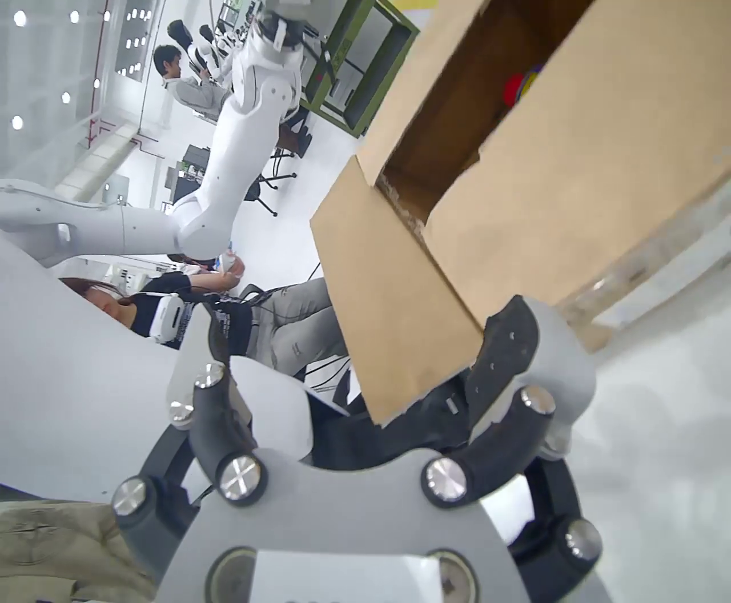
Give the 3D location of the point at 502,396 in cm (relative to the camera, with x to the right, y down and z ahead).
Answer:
(4.0, 2.8, 7.3)

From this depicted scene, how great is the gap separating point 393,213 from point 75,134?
24.652ft

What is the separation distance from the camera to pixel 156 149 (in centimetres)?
519.1

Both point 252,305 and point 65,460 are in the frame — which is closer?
point 65,460

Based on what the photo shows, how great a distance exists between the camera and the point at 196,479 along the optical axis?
0.332 meters

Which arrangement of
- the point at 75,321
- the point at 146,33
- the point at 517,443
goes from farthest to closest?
the point at 146,33
the point at 75,321
the point at 517,443

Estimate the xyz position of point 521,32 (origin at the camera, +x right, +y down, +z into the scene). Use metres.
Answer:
(0.188, -0.298, 0.279)

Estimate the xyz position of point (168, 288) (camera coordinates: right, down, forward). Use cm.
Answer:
(-67.2, -1.8, 95.6)

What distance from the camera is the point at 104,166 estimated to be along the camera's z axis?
482.4 cm

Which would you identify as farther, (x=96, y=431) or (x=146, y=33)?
(x=146, y=33)

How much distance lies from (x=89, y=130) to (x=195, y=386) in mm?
7667

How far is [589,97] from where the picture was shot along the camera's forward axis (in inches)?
5.25

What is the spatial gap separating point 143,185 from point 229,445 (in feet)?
22.865

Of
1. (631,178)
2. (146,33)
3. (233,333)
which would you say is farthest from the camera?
(146,33)

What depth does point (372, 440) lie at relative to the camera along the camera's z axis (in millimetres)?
739

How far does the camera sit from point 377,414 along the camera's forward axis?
22.8 centimetres

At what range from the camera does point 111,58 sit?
4.402 metres

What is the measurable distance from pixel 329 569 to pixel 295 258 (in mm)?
2608

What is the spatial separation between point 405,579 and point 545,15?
424 mm

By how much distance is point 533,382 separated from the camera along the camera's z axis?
71mm

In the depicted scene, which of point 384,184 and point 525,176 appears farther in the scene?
point 384,184

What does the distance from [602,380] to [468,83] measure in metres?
0.352

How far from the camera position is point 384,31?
1487mm
